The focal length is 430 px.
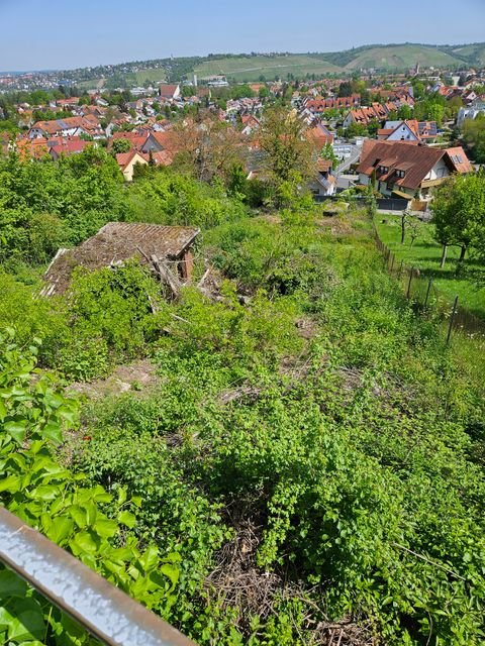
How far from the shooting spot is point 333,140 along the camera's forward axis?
72.1 meters

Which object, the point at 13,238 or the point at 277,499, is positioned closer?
the point at 277,499

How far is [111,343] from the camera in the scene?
962 centimetres

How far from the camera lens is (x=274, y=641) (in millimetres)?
3535

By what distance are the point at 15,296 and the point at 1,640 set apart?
30.0ft

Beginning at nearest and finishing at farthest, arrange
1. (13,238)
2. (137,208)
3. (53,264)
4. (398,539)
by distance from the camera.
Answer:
(398,539) → (53,264) → (13,238) → (137,208)

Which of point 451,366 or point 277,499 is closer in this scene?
point 277,499

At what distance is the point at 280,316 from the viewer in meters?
9.26

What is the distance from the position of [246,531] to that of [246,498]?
36 centimetres

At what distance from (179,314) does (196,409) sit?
5105 mm

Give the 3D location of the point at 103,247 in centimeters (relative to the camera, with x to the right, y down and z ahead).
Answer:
(-407, -220, 1273)

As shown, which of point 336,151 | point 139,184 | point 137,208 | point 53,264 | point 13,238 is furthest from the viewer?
point 336,151

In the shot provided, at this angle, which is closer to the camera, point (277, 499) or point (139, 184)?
point (277, 499)

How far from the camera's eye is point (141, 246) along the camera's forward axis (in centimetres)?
1291

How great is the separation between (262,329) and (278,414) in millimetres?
3818

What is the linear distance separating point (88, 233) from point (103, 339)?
30.0ft

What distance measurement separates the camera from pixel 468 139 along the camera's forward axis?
6519 centimetres

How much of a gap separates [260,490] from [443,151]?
40025 mm

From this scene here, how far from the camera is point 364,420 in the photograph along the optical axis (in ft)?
20.2

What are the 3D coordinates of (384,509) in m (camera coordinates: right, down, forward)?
(1.30, 1.70, 3.97)

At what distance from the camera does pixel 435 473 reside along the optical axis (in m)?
5.20

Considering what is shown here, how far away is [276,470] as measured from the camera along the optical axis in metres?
4.35

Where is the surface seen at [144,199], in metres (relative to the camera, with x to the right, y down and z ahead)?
(-4.43, -5.62, 19.73)
